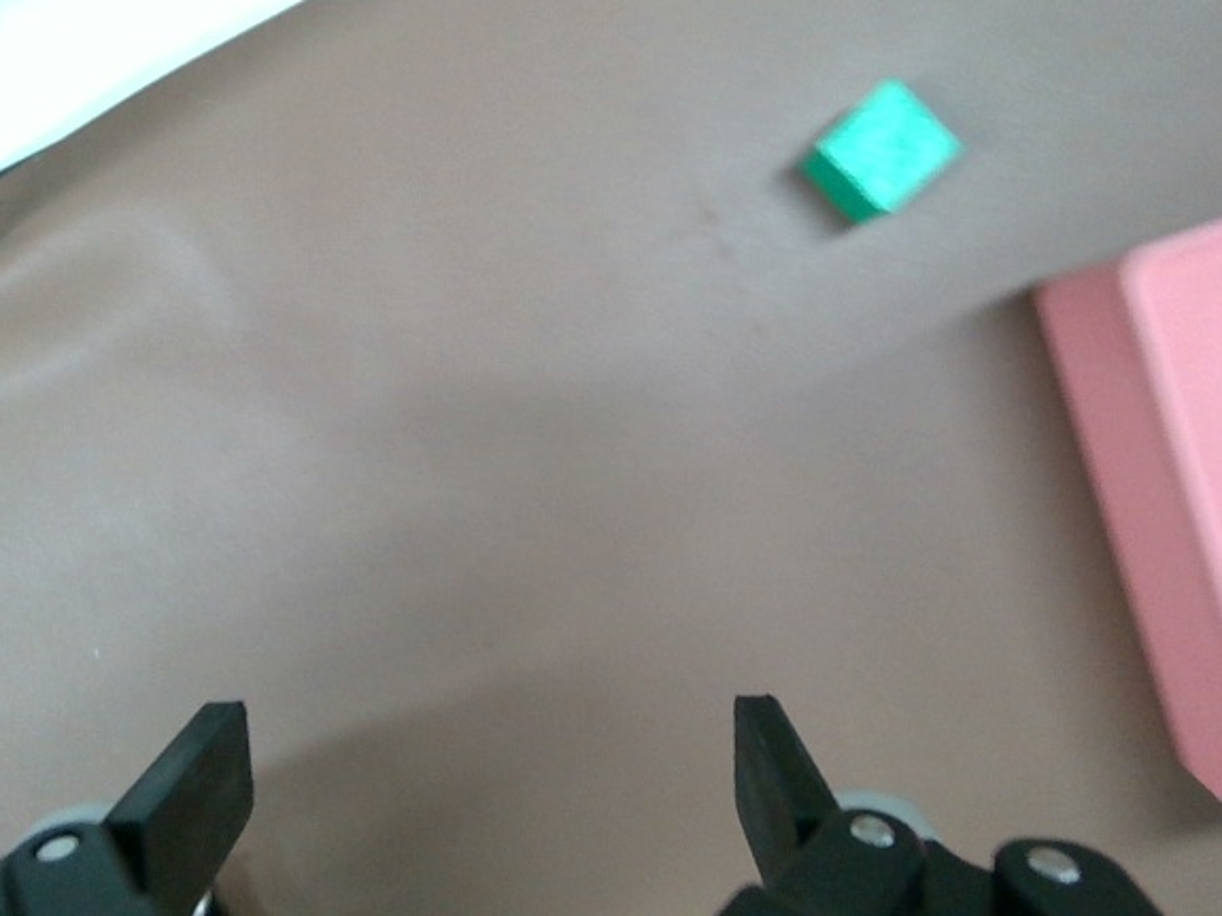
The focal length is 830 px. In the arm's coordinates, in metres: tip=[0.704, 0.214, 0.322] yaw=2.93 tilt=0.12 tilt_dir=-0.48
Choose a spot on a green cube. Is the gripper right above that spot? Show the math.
Green cube: pixel (889, 149)
Where the gripper would land: (587, 464)
Error right in the picture ≈ 0.154 m
Error up in the picture ≈ 0.164 m
Picture right, in the arm's axes = (cos(yaw), sin(yaw)) = (cos(2.93), sin(2.93)) = (-0.978, 0.210)
Picture up, in the arm's axes = (-sin(yaw), cos(yaw)) = (-0.210, -0.978)
Move = error right × picture right + error up × picture up = 0.154 × (-0.978, 0.210) + 0.164 × (-0.210, -0.978) = (-0.185, -0.128) m
Goal = tip + move = (0.704, 0.214) + (-0.185, -0.128) = (0.519, 0.086) m
Distance to move = √((-0.185)² + (-0.128)²) = 0.225 m
Lined up (within 0.02 m)? 0.225 ≥ 0.02, so no
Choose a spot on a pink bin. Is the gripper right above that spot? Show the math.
Pink bin: pixel (1133, 321)
Where the gripper would land: (587, 464)
Error right in the picture ≈ 0.249 m
Error up in the picture ≈ 0.077 m
Picture right, in the arm's axes = (cos(yaw), sin(yaw)) = (cos(2.93), sin(2.93)) = (-0.978, 0.210)
Picture up, in the arm's axes = (-sin(yaw), cos(yaw)) = (-0.210, -0.978)
Move = error right × picture right + error up × picture up = 0.249 × (-0.978, 0.210) + 0.077 × (-0.210, -0.978) = (-0.260, -0.023) m
Goal = tip + move = (0.704, 0.214) + (-0.260, -0.023) = (0.444, 0.191) m
Distance to move = √((-0.260)² + (-0.023)²) = 0.261 m
Lined up (within 0.02 m)? 0.261 ≥ 0.02, so no
